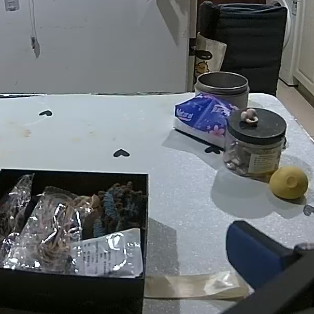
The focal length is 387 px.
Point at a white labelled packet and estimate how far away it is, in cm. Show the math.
Location: (112, 254)
Edges: (71, 258), (141, 252)
Size in pixels = sqrt((141 - 71)**2 + (258 - 252)**2) = 70 px
Actual size ~ 7.2 cm
Depth = focal length * actual size / size in pixels = 387 * 7.2 / 70 = 39.8 cm
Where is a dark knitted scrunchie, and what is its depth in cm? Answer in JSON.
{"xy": [120, 204], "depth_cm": 41.8}
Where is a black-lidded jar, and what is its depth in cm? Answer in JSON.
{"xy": [255, 142], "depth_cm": 54.5}
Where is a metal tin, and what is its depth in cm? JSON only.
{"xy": [222, 88], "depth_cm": 73.5}
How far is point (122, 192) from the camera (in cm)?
43.0
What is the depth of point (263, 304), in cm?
6.9
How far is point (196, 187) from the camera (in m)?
0.560
